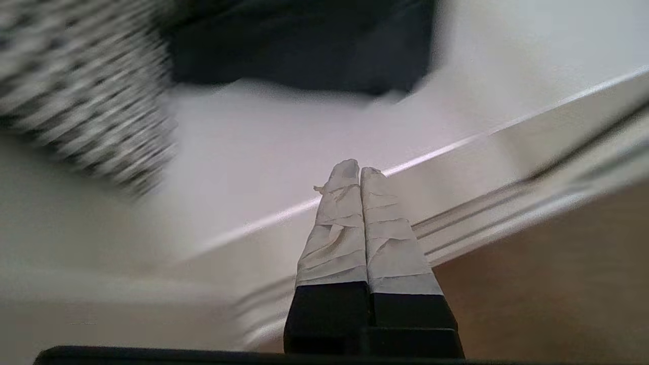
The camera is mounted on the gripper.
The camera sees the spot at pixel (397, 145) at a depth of three hundred sixty-eight millimetres.
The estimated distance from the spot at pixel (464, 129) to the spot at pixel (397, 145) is seventy-seven millimetres.
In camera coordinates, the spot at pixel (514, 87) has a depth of three hundred eighty-four millimetres.
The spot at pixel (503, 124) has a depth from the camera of three hundred sixty-eight millimetres.
